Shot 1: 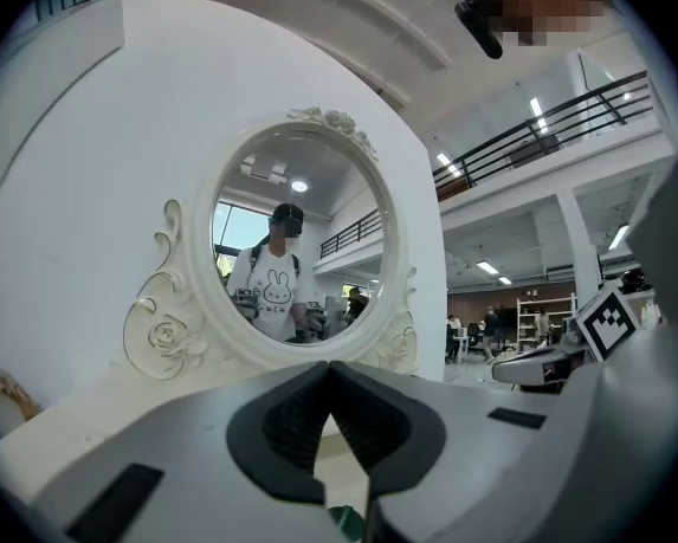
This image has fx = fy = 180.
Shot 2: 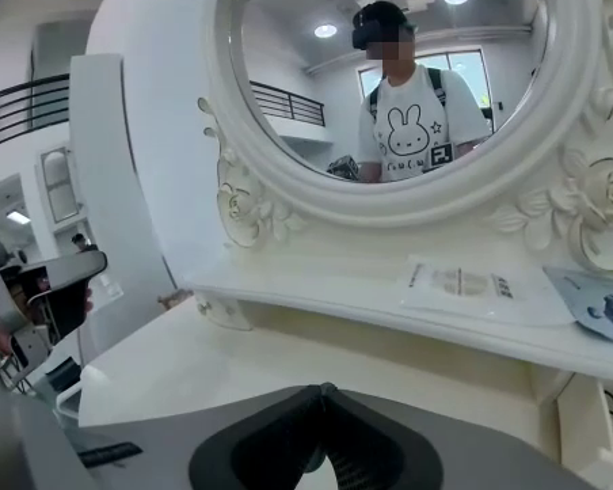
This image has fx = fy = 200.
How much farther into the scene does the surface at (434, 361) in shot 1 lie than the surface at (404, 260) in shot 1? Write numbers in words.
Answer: Eleven centimetres.
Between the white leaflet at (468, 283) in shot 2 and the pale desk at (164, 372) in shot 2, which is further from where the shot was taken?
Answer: The pale desk.
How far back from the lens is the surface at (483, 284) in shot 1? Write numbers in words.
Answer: Five hundred four centimetres.
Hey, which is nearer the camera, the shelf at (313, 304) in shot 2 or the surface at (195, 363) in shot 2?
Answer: The shelf at (313, 304) in shot 2.
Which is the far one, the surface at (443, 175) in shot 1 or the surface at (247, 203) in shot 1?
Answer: The surface at (443, 175) in shot 1.
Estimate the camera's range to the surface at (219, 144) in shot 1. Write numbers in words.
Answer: Twenty-eight centimetres.
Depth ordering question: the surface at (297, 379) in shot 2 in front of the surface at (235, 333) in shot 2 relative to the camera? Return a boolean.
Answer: True
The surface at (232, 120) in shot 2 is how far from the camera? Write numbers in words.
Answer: Thirty-one centimetres.
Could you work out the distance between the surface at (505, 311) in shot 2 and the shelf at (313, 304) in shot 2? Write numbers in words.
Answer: Seventeen centimetres.
